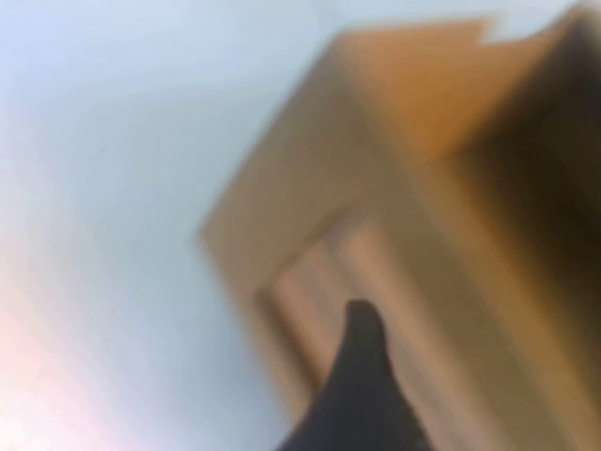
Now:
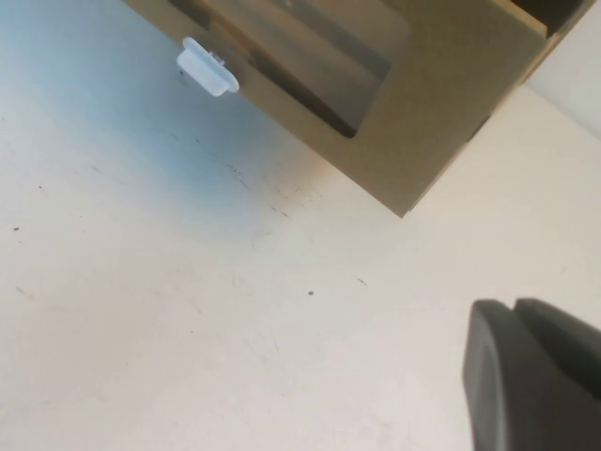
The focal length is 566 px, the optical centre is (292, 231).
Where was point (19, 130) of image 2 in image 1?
[57, 394]
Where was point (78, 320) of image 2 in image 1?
out of view
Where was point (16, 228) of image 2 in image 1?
out of view
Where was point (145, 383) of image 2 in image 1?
out of view
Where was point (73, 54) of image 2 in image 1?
[150, 288]
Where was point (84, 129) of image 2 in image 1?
[132, 404]
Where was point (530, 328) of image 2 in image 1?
on the gripper
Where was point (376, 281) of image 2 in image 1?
out of view
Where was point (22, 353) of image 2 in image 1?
out of view
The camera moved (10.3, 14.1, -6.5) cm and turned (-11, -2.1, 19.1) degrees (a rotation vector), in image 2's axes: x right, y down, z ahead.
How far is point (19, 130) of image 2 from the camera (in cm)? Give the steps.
Same point in image 1: (57, 394)
Lens distortion: small
With the camera's turn undone = (57, 394) rotated by (11, 2.1, -19.1) degrees = (136, 342)
Disparity in y = 342 - 130 = 212 px
Pixels from centre = 342 - 231 = 111 px
Depth = (focal length * move down - pixels from centre * move ahead) / disparity = (566 * 14.1 - 111 * (-6.5)) / 212 = (7980.6 - (-721.5)) / 212 = 8702.1 / 212 = 41.0 cm
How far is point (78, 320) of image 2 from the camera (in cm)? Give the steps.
Same point in image 1: out of view, so can't triangulate
Depth by eye: about 34.4 cm
